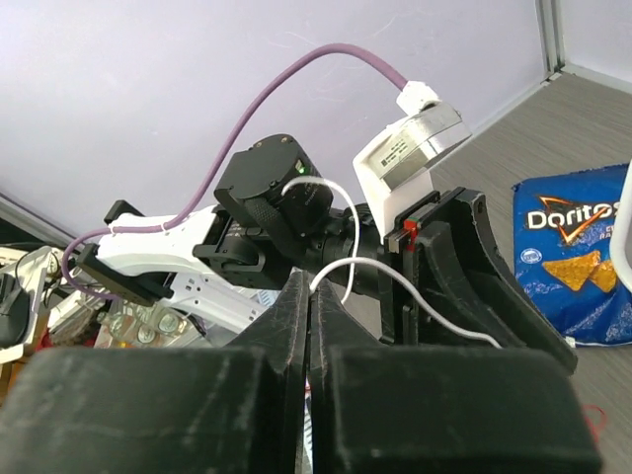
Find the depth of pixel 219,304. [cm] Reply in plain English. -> The z-distance from the camera to pixel 219,304 is 56.1cm.
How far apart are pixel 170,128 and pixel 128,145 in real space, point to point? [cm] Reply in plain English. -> The straight-line distance between pixel 170,128 and pixel 128,145 is 7.9cm.
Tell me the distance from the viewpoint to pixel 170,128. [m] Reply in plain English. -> From the viewpoint of this photo, pixel 170,128 is 0.690m away.
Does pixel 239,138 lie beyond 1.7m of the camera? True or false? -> false
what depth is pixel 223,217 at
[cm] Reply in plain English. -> Measured from the camera, pixel 223,217 is 36.2cm away.
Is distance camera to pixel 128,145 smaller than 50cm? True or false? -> false
